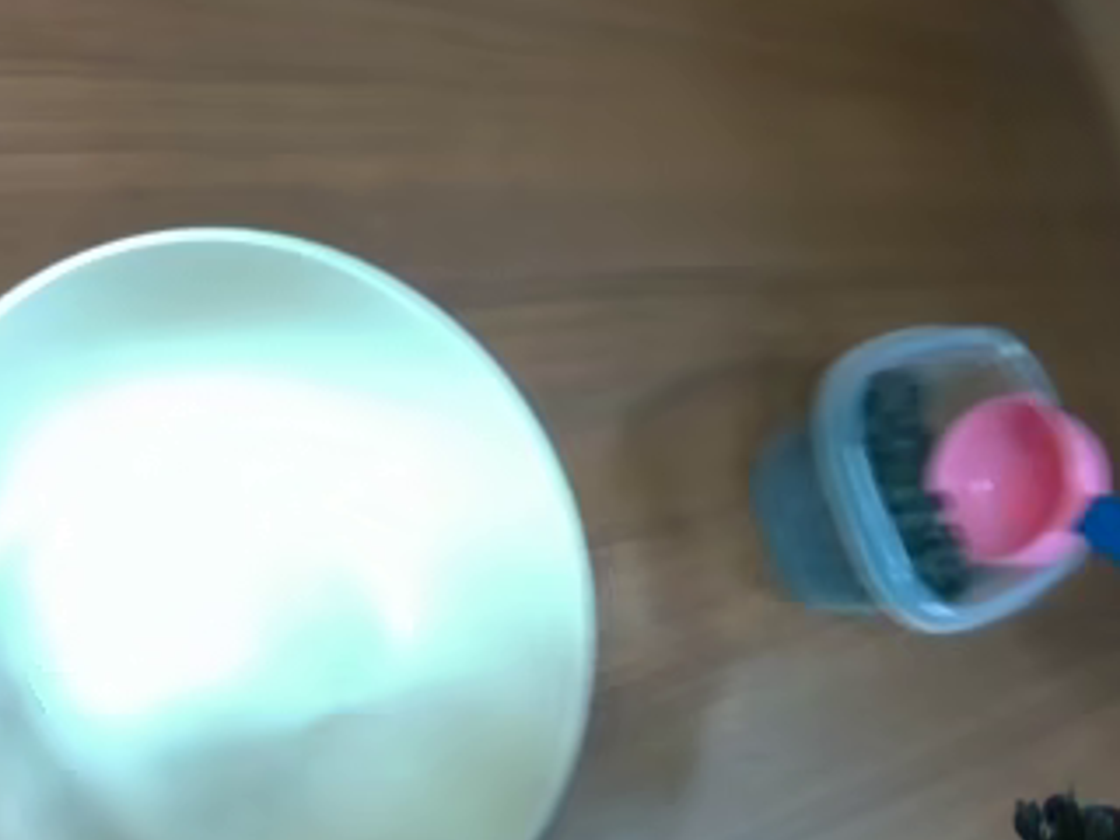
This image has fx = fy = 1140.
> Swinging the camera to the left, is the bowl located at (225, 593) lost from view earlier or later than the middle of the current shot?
later
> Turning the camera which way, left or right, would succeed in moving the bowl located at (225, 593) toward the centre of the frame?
left
